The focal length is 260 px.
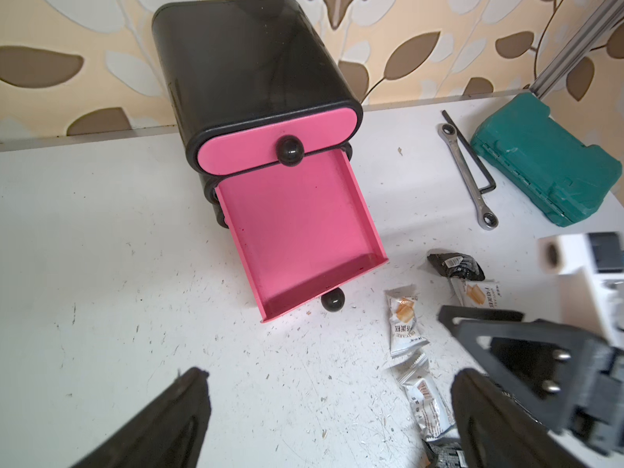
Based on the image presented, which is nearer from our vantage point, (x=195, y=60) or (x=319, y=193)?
(x=195, y=60)

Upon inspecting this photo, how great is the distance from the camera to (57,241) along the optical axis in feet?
1.26

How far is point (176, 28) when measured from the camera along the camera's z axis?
323 millimetres

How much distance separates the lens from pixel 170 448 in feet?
0.27

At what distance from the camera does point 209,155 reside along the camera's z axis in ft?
0.88

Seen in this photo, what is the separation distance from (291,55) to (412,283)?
1.089 ft

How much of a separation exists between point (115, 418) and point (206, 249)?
0.20 meters

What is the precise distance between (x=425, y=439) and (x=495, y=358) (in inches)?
7.41

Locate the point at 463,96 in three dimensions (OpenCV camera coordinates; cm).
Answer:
(36.7, -31.1, 60.2)

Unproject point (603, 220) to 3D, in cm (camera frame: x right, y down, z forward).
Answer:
(57.5, -2.5, 46.7)

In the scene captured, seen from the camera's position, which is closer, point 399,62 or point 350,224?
point 350,224

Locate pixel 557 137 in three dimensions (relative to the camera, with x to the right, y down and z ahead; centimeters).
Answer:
(48.0, -17.6, 47.1)

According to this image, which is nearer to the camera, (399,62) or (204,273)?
(204,273)

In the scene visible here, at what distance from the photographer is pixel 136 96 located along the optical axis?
44.5cm

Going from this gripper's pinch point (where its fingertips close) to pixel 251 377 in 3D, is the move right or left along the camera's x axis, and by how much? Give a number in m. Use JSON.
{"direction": "left", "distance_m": 0.081}

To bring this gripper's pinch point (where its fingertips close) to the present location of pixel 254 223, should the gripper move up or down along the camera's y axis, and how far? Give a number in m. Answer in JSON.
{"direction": "up", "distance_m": 0.063}

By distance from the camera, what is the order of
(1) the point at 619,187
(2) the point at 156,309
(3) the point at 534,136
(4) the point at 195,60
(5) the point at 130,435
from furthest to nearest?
(1) the point at 619,187 → (3) the point at 534,136 → (2) the point at 156,309 → (4) the point at 195,60 → (5) the point at 130,435

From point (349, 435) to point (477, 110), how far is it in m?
0.64

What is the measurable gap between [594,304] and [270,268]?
30.3cm

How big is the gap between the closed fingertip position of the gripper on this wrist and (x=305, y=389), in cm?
26.8

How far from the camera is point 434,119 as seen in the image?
0.54 meters

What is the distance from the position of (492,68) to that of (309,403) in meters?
0.73

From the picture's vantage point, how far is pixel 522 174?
45.4 cm

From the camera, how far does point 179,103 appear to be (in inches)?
11.10

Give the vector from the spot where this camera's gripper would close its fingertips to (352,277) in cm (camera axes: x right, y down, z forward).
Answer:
(4.5, 0.2, 23.5)

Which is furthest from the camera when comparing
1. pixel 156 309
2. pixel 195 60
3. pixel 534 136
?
pixel 534 136

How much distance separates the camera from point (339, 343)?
35.3cm
